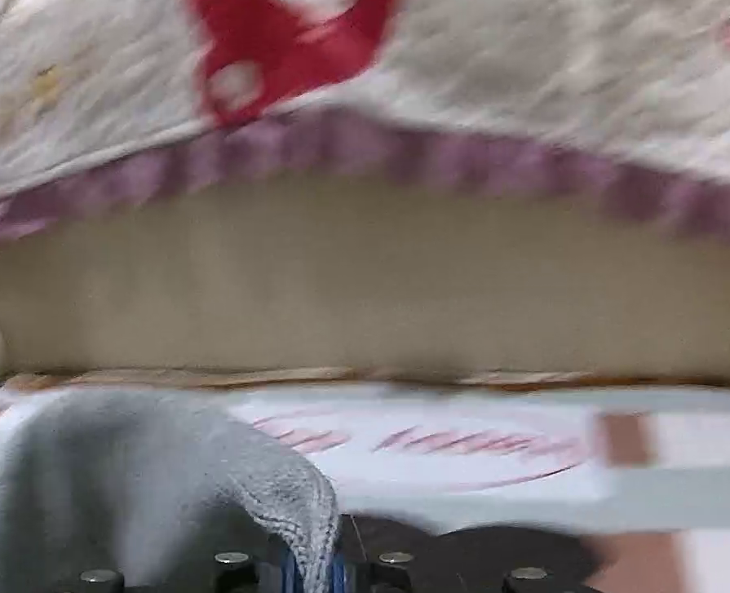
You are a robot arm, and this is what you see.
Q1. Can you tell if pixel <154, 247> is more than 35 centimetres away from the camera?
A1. yes

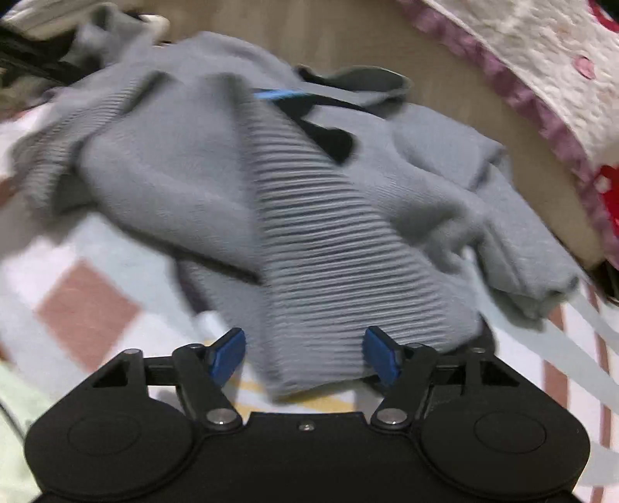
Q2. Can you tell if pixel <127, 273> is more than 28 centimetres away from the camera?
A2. no

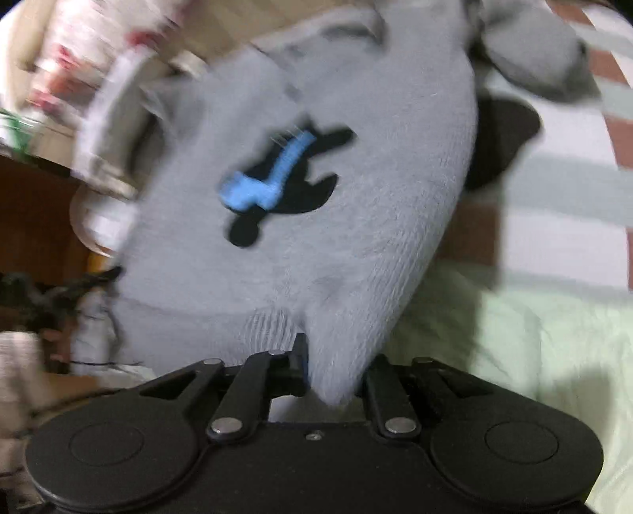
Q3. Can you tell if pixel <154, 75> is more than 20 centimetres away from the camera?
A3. yes

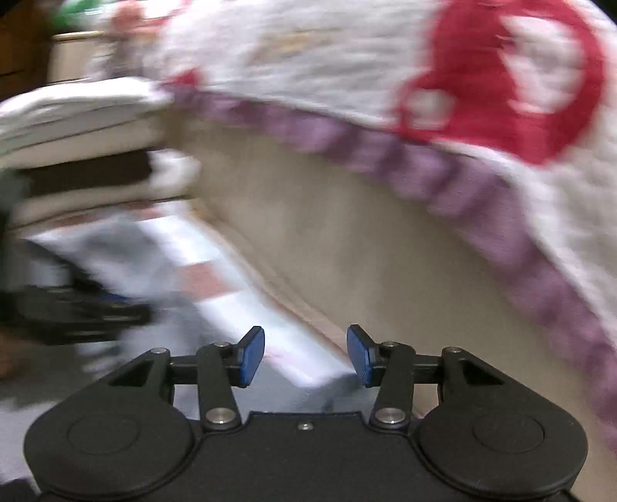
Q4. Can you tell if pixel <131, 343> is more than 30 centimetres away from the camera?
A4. no

